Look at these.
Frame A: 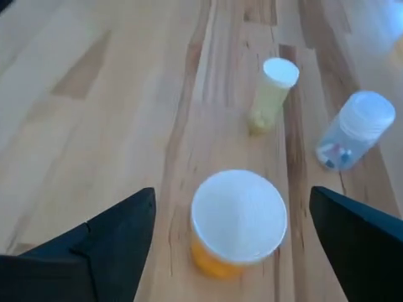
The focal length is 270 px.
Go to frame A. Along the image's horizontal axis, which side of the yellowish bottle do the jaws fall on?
left
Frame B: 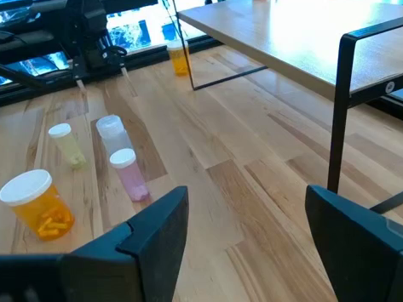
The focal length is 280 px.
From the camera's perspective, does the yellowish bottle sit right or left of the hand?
left
